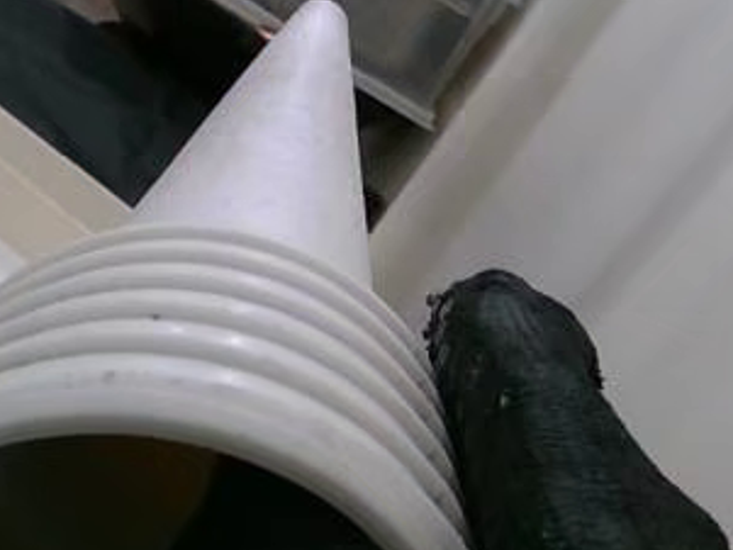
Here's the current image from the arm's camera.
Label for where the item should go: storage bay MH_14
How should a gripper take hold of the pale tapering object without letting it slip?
It should grip gently but firmly near the wider end, as the smooth, narrowing part could slide out of its grasp.
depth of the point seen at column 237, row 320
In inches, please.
roughly 2.7 inches
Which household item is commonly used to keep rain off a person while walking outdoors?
An umbrella
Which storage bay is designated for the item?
Storage bay MH_14
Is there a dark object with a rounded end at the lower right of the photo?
Yes, there is.
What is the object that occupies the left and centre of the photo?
It is a white, tapered, cone-shaped object with several ridged rings around its wide end.
